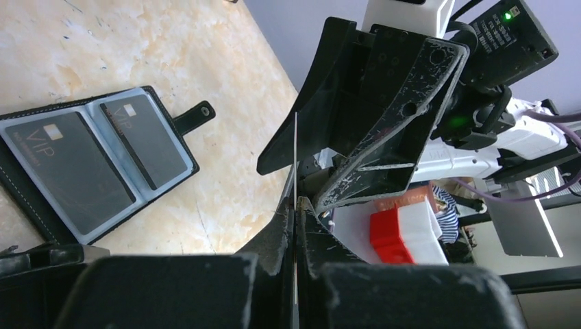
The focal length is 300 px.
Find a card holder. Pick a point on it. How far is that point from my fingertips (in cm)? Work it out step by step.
Where the fingertips would meet: pixel (295, 203), depth ≈ 14.9 cm
Card holder: pixel (95, 154), depth ≈ 23.4 cm
Forward = object depth − fingertip depth = 23.4 − 14.9 = 8.5 cm
Right of the fingertips ≈ -15.9 cm
Down from the fingertips ≈ -2.7 cm
Total distance = √(forward² + right² + down²) = √(8.5² + (-15.9)² + (-2.7)²) = 18.2 cm
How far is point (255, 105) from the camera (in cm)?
49.4
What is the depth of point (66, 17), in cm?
25.7
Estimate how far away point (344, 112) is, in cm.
22.9
